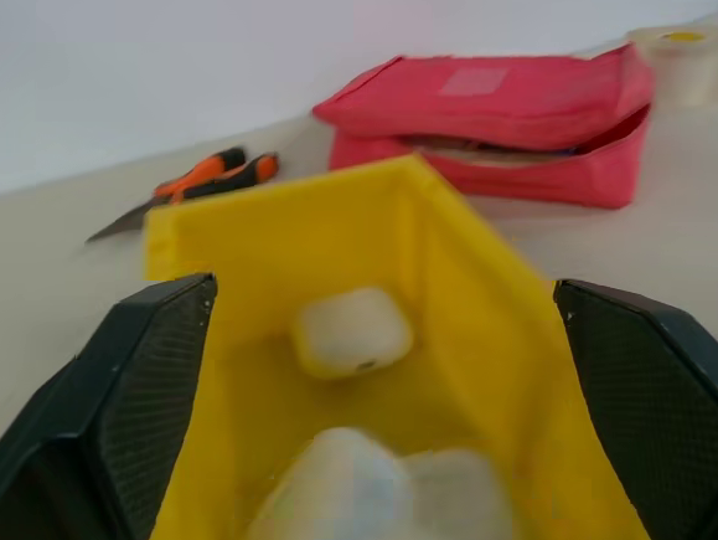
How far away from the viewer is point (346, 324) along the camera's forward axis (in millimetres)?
223

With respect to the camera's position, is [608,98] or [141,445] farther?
[608,98]

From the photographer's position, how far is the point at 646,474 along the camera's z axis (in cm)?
7.2

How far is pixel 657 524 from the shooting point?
70mm

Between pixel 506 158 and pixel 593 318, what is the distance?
25.3 centimetres

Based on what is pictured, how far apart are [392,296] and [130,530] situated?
18.9 cm

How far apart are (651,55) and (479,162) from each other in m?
0.275

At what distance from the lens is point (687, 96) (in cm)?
45.3

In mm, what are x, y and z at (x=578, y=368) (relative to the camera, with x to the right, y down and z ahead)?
(42, 19, 94)

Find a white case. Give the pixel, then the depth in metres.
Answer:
(350,333), 0.219 metres

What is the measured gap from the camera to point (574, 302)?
0.313ft

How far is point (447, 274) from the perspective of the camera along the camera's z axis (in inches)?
8.05

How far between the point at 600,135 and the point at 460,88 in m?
0.108

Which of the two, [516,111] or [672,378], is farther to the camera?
[516,111]

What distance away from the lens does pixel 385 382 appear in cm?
22.1

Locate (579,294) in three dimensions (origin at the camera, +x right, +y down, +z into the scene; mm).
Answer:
(42, 5, 93)

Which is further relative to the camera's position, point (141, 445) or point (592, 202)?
point (592, 202)

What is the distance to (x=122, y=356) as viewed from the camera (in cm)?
6.3
